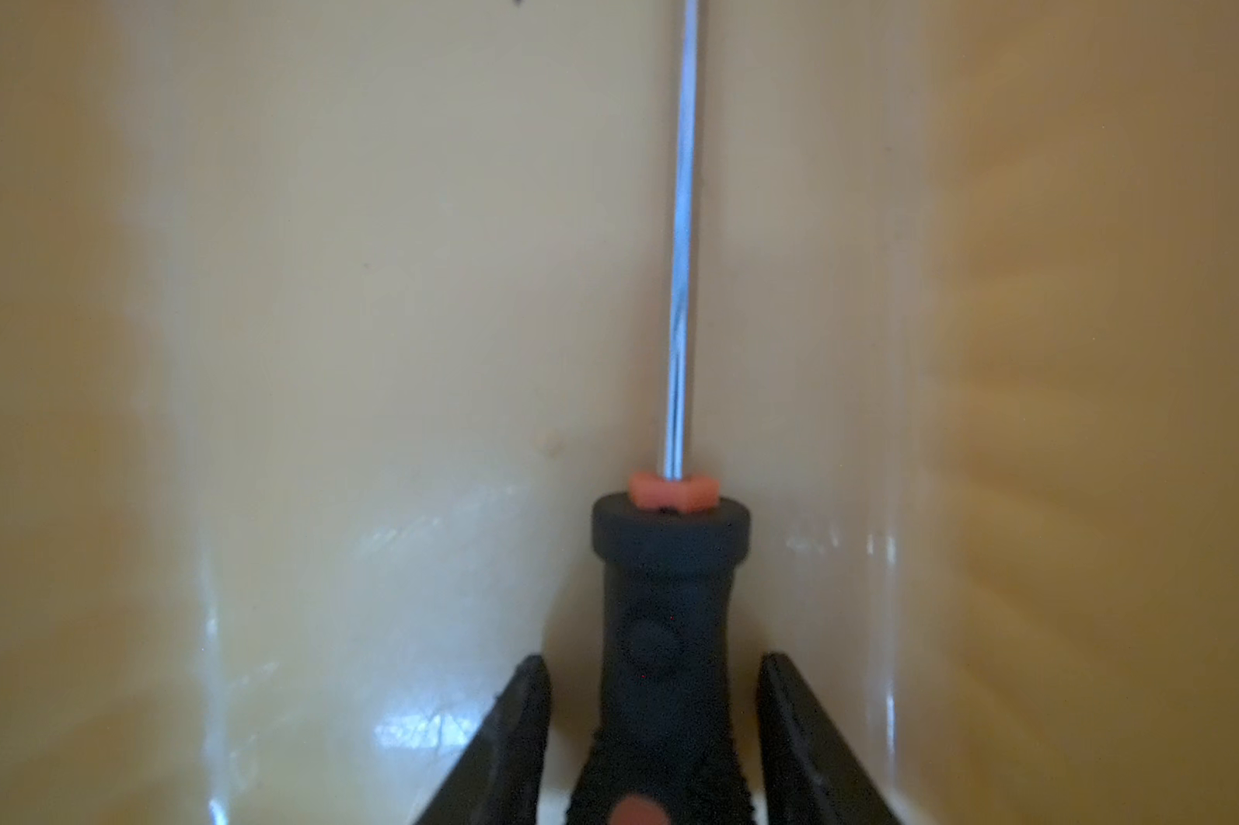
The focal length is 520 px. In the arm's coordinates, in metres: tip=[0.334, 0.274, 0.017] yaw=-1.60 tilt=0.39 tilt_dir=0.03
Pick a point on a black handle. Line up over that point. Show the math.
Black handle: pixel (668, 602)
Going straight down, the gripper lands at: (652, 678)
Offset right in the picture ≈ 0.002 m
Offset up in the picture ≈ 0.018 m
Picture right, in the arm's axes = (cos(yaw), sin(yaw)) = (cos(-1.60), sin(-1.60)) = (-0.029, -1.000)
Picture up, in the arm's axes = (-sin(yaw), cos(yaw)) = (1.000, -0.029)
Move = offset right × picture right + offset up × picture up = 0.002 × (-0.029, -1.000) + 0.018 × (1.000, -0.029) = (0.018, -0.003) m
Goal = tip + move = (0.334, 0.274) + (0.018, -0.003) = (0.352, 0.271) m
Distance to move = √(0.018² + (-0.003)²) = 0.018 m
Lined up before moving (within 0.02 m)? 0.018 < 0.02, so yes
